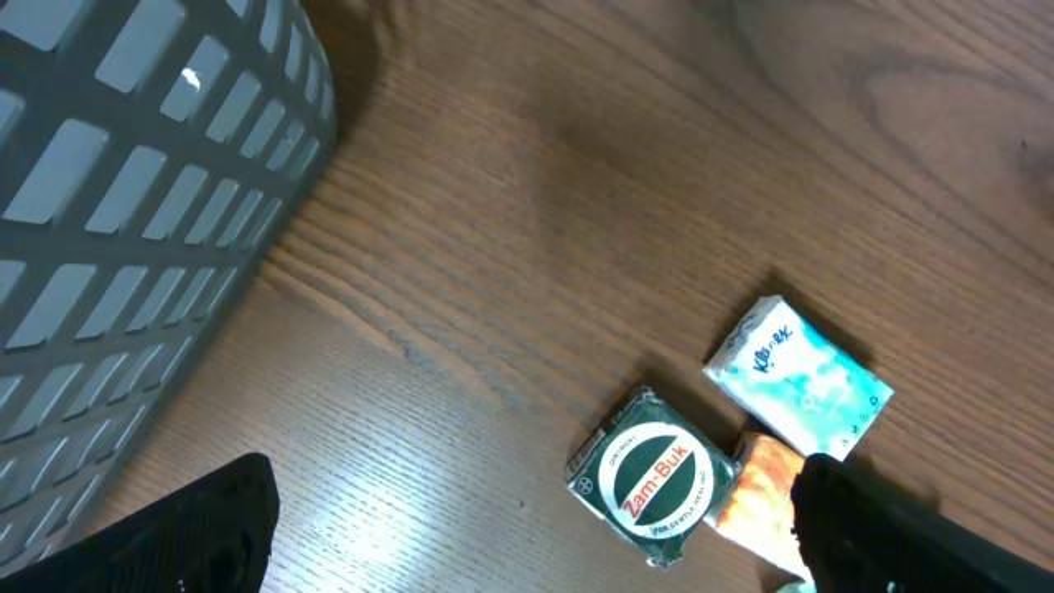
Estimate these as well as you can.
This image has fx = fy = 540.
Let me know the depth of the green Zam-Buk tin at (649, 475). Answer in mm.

260 mm

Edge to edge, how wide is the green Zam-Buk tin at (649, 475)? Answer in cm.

6.5 cm

